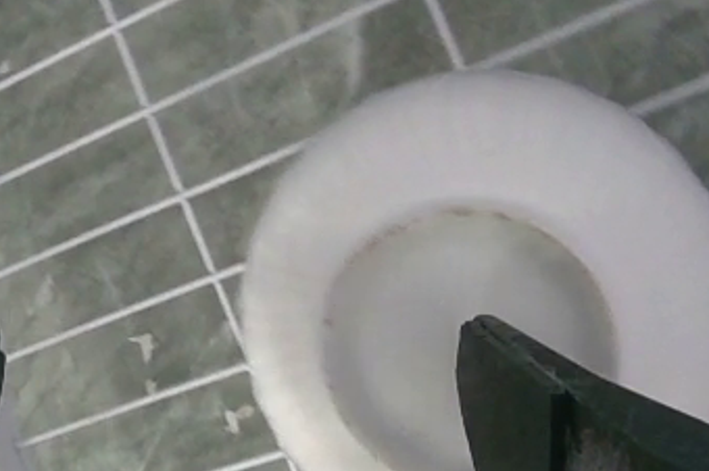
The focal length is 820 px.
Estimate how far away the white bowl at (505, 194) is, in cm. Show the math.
Real span: about 10.5 cm
Opposite edges: (274, 426), (689, 169)
Apparent span = sqrt((689 - 274)^2 + (426 - 169)^2) = 488 px
Distance from the camera = focal length * real span / apparent span = 820 * 10.5 / 488 = 17.6 cm
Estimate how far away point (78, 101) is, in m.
0.294
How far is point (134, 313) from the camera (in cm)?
29.2
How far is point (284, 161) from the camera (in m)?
0.273
